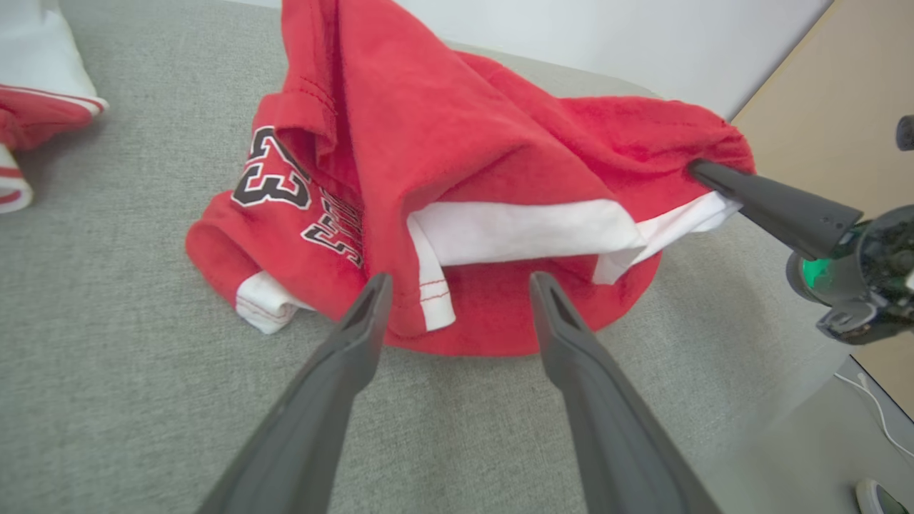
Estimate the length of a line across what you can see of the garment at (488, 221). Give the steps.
True size ~ 20.8 cm
Edges: (253, 140), (651, 278)
Apparent size = sqrt((651 - 253)**2 + (278 - 140)**2) = 421 px
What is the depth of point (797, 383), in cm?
24.2
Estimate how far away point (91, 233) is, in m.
0.124
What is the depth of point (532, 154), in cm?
11.2
